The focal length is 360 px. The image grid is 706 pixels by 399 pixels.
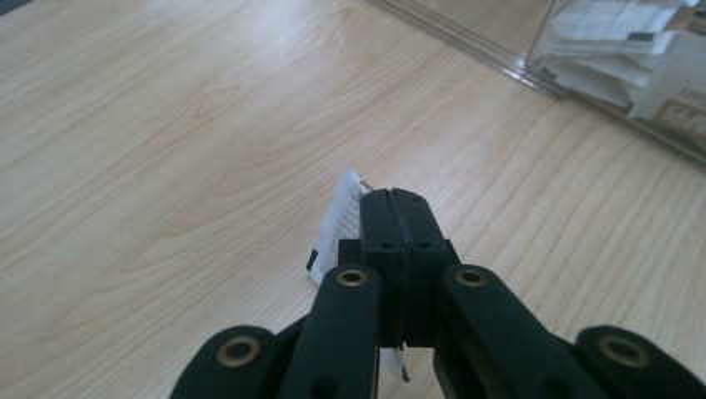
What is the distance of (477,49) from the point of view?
22.2 cm

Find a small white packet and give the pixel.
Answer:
[342,216]

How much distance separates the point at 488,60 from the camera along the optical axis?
0.716 ft

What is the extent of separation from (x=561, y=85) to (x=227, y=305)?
0.208 m

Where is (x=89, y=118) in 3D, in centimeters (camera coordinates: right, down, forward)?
(-15.3, -4.7, 20.8)

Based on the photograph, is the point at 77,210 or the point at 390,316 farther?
the point at 77,210

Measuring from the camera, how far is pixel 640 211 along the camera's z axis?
171 millimetres

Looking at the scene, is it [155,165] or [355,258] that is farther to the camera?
[155,165]

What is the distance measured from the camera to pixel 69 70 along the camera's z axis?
0.227 metres

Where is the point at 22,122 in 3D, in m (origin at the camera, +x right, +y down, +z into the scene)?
(-0.191, -0.045, 0.208)

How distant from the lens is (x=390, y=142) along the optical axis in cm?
19.4

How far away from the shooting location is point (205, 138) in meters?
0.199

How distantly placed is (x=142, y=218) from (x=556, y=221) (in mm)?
201

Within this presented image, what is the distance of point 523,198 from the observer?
6.94 inches

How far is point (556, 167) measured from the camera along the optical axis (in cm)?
18.4

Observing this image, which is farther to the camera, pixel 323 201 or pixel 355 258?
pixel 323 201

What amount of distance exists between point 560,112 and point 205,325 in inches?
8.33

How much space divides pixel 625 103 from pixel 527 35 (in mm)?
76
